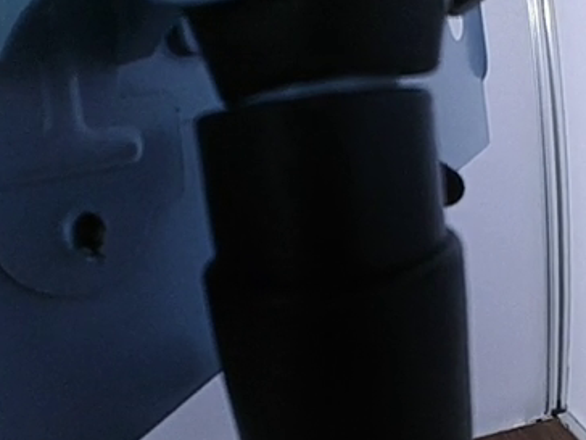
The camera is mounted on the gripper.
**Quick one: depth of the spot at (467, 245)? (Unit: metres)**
approx. 0.760 metres

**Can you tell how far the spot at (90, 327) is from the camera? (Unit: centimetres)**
approx. 7.6 centimetres

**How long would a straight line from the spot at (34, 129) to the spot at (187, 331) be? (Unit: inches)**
approx. 1.6 inches

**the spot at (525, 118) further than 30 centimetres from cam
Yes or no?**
yes

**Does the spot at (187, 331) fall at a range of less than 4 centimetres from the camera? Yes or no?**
no

